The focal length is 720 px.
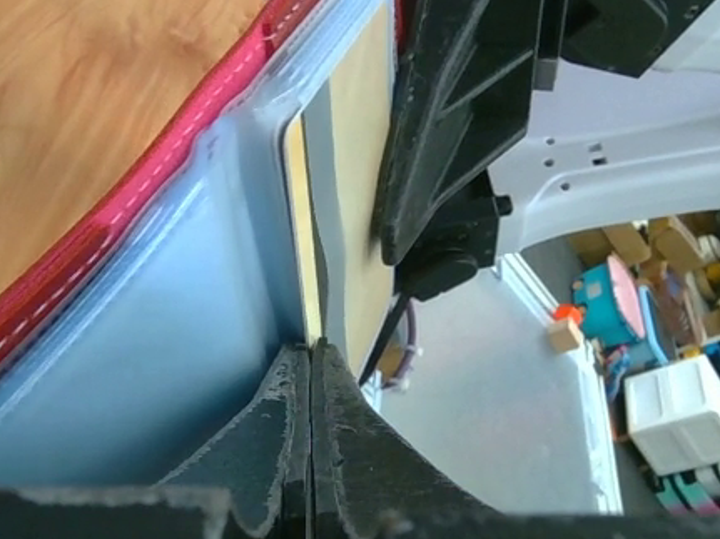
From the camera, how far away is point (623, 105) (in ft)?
2.406

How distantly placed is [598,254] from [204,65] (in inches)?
157.56

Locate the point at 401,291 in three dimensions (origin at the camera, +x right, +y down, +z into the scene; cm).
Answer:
(2.6, 1.4, 46.2)

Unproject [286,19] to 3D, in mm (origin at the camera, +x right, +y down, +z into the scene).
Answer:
(-12, -39, 111)

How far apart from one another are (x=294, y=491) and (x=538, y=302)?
87.7cm

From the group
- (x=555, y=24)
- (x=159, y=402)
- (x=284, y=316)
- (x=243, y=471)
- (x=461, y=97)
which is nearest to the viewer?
(x=243, y=471)

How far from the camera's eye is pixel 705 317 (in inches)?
164.21

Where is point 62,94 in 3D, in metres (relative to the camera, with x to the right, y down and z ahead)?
(-0.170, -0.100, 0.402)

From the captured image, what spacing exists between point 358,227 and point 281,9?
0.054m

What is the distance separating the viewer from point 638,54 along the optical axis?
0.308 metres

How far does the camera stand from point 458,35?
167 mm

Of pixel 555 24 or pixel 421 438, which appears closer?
pixel 555 24

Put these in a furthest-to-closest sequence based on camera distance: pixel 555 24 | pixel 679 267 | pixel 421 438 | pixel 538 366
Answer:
pixel 679 267 > pixel 538 366 > pixel 421 438 > pixel 555 24

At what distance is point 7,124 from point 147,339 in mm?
317

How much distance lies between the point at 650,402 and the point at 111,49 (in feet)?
12.283

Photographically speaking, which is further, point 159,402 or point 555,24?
point 555,24

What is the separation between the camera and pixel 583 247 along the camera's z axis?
14.074 ft

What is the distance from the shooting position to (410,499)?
0.243 ft

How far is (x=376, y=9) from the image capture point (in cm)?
13.8

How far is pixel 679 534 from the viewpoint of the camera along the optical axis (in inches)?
1.35

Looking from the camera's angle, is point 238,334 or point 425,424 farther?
point 425,424

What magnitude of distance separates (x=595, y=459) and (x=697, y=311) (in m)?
3.527

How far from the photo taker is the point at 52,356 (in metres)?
0.084
